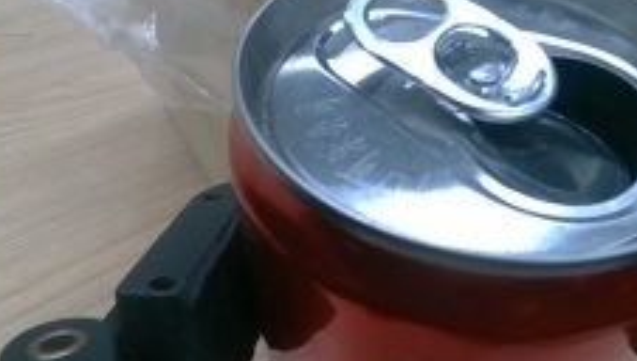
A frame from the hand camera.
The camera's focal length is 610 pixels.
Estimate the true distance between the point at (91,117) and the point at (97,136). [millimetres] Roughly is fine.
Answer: 14
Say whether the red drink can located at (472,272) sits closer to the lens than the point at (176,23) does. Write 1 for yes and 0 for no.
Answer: 1
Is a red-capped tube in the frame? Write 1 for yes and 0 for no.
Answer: 0
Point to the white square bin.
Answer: white square bin not visible
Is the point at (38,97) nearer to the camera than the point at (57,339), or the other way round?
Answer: point at (57,339)
